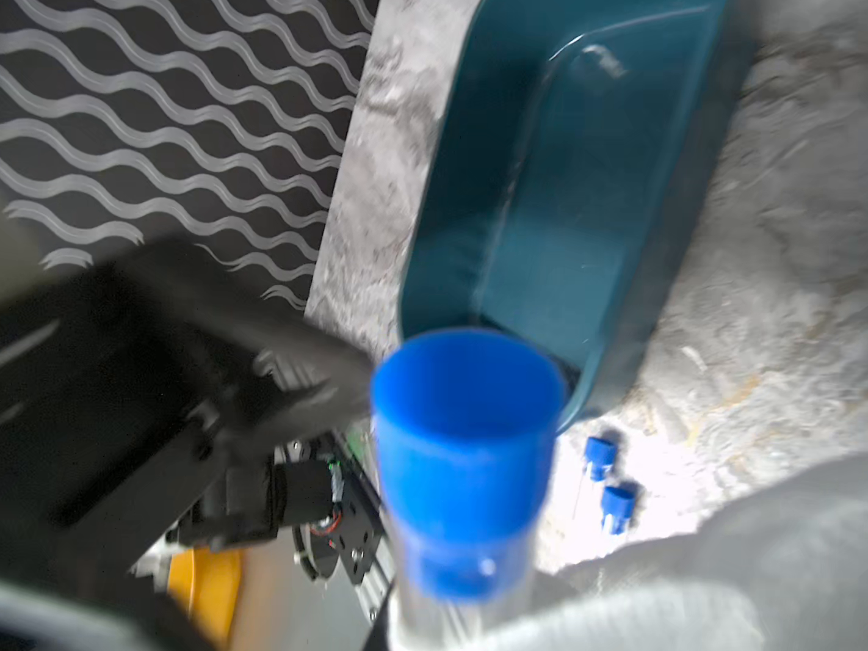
Query: Verify: TCP axis passes within 40 mm of the blue cap seen at (599, 449).
[1] Yes
[2] No
Result: 2
Query: which way to nudge the arm for the teal tray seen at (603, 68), left or right
[1] left
[2] right
Result: 2
Query: Robot, how far forward along the gripper's pointing direction is the blue cap seen at (599, 449) from your fingertips?
[1] 245 mm
[2] 23 mm
[3] 112 mm
[4] 51 mm
Result: 3
Query: What advance is still needed to bring the fingertips level with the teal tray?
[1] 133 mm
[2] 235 mm
Result: 2
